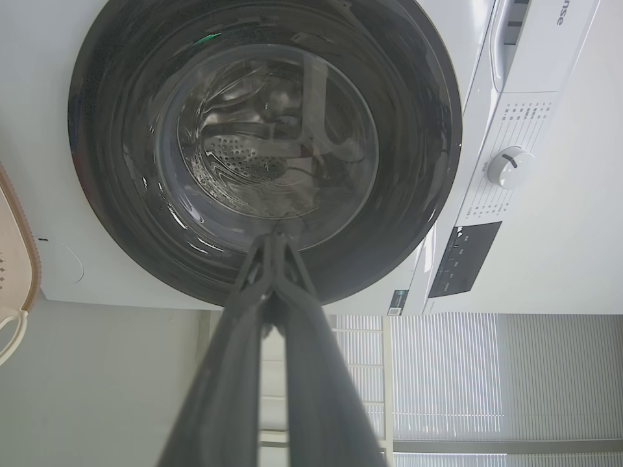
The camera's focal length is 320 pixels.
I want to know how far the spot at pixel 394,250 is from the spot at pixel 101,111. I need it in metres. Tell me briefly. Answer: Just about 0.434 meters.
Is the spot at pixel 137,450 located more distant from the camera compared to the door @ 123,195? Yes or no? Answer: yes
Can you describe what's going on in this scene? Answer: A gripper is reaching toward the round door of a front-loading washing machine, and the view is turned on its side. The machine's dial and dark display are on the right, and part of a basket-like plastic item shows at the left edge. Window blinds and a pale rack are visible near the bottom.
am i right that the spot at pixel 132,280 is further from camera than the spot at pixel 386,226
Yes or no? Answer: yes
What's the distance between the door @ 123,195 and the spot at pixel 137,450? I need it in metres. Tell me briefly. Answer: Around 1.083 meters.
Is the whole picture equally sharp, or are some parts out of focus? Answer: The near part of the gripper is blurry, while the machine behind it is clearer.
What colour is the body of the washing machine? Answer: The body of the washing machine is white.
